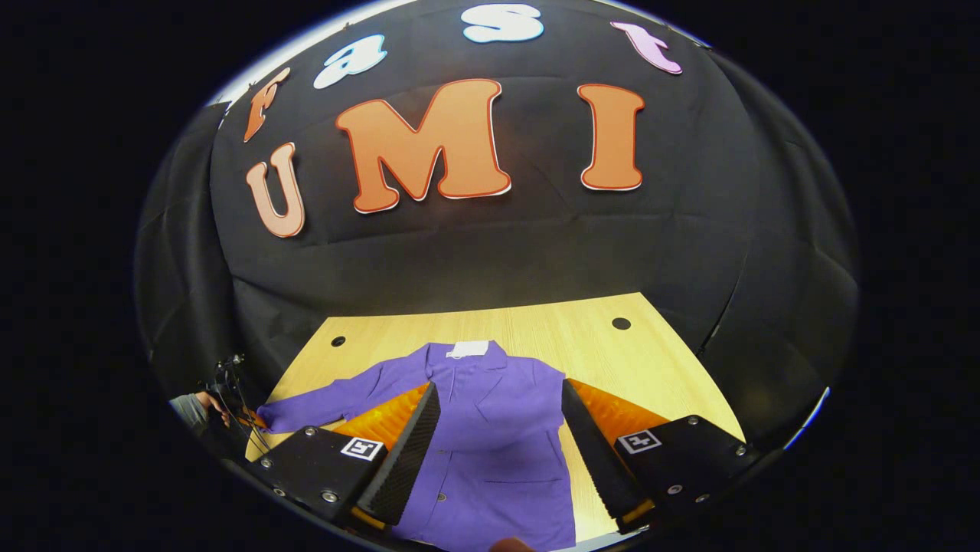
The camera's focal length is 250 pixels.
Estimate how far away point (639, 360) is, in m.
0.466
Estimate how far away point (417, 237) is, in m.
0.551
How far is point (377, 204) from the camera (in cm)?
48.1
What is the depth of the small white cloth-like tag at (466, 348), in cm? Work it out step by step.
Physical span ≈ 9.4 cm
Opposite edges: (449, 351), (487, 346)
Span in the image = √((487 − 449)² + (351 − 346)²) = 38 px
Depth = focal length × physical span / span in the image = 250 × 9.4 / 38 = 61.8 cm
